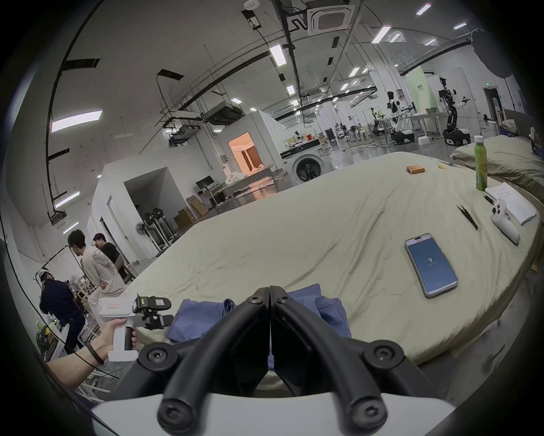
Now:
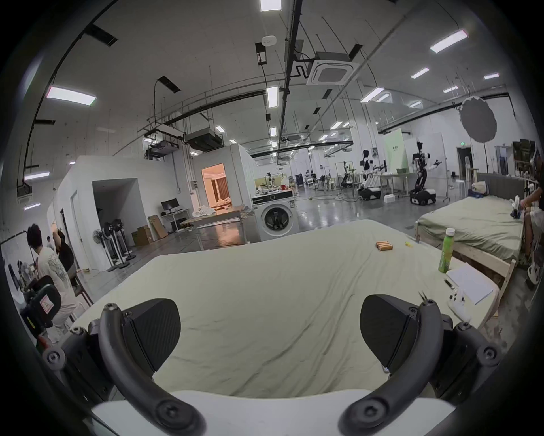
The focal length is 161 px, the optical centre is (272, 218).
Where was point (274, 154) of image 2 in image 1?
[299, 113]
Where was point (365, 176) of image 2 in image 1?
[395, 119]
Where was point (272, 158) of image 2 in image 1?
[297, 117]
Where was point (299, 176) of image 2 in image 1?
[329, 131]
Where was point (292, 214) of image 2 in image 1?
[323, 162]
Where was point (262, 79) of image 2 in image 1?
[262, 42]
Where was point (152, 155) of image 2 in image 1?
[176, 142]
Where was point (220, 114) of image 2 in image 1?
[232, 86]
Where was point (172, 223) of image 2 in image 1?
[210, 199]
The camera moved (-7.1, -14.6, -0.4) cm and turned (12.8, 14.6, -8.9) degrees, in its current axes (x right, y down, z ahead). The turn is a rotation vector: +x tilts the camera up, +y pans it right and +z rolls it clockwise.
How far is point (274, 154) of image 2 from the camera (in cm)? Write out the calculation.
Match in image 1: (299, 113)
Lens distortion: too large to triangulate
Estimated depth ≈ 840.6 cm
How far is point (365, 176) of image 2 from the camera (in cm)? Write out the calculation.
Match in image 1: (395, 119)
Lens distortion: too large to triangulate
Estimated depth ≈ 451.2 cm
